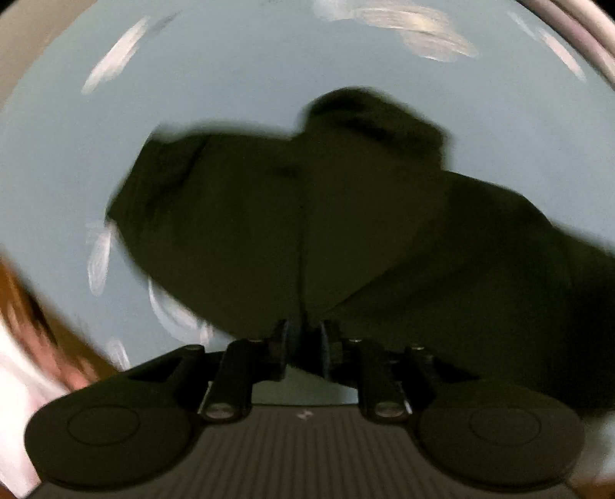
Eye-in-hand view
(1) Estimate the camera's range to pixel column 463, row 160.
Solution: The camera is 22.8 cm from pixel column 463, row 160.
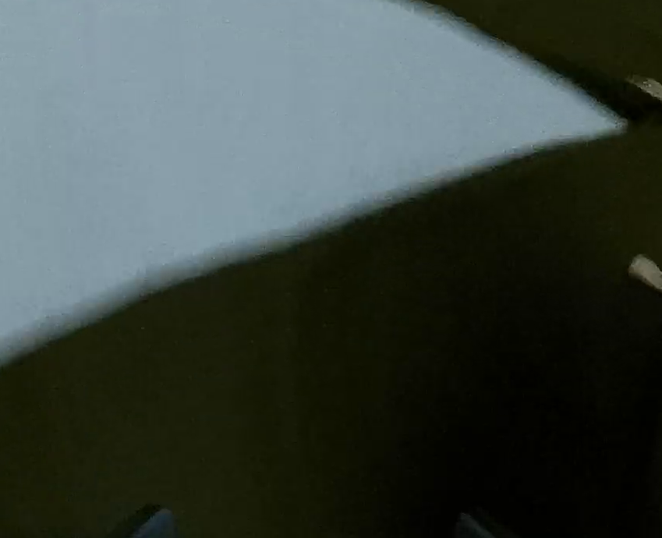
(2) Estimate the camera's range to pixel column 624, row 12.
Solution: The camera is 40.2 cm from pixel column 624, row 12.
